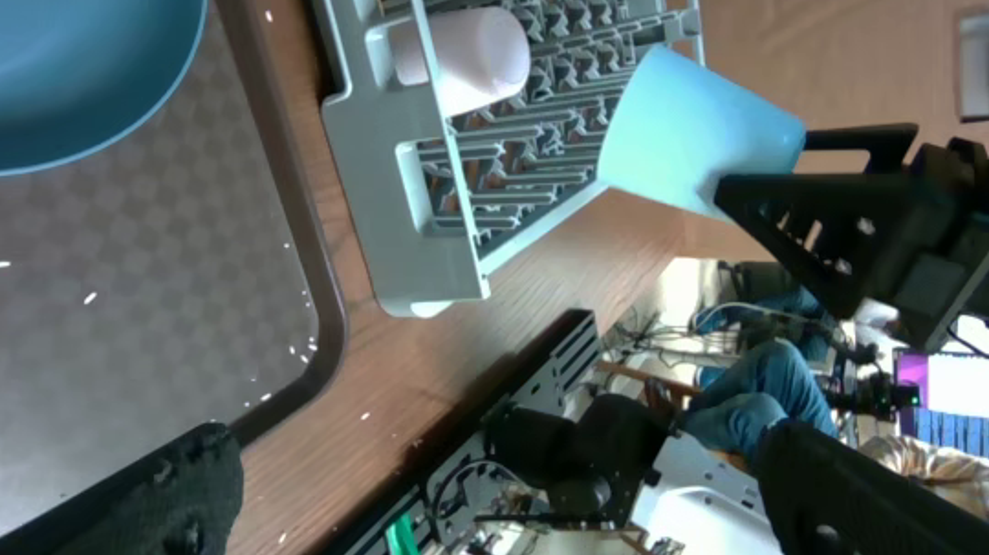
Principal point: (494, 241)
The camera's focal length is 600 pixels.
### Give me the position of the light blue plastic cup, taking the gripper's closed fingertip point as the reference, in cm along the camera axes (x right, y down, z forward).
(9.5, -8.5, 18.3)

